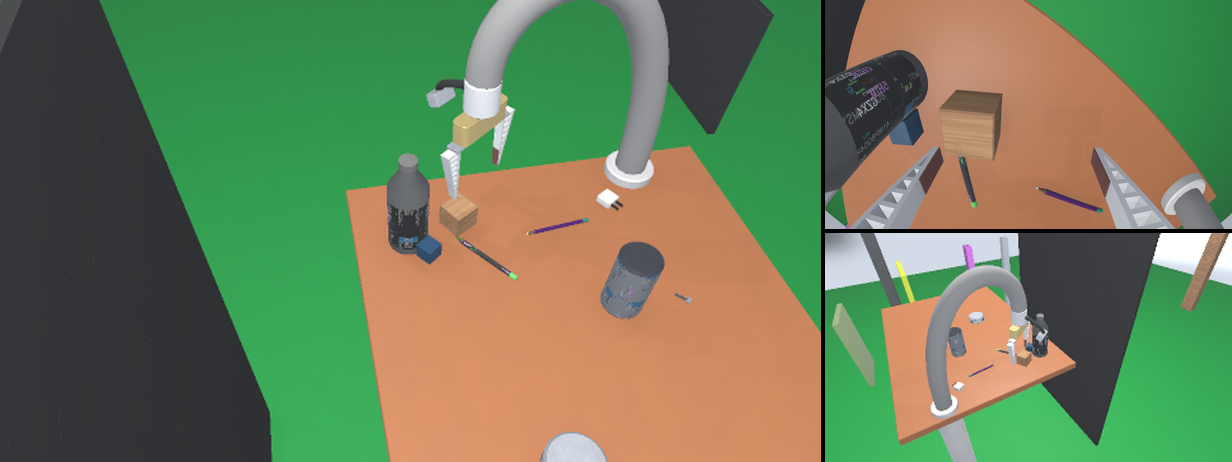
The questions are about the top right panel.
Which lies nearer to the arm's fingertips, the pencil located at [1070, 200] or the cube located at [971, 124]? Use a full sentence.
Of the pencil located at [1070, 200] and the cube located at [971, 124], the fingers are closer to the cube.
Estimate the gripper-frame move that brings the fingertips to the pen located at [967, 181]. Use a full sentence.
Measured from the fingertips in the gripper frame, the pen located at [967, 181] lies 2.7 inches to the left, 3.8 inches down and 2.9 inches forward.
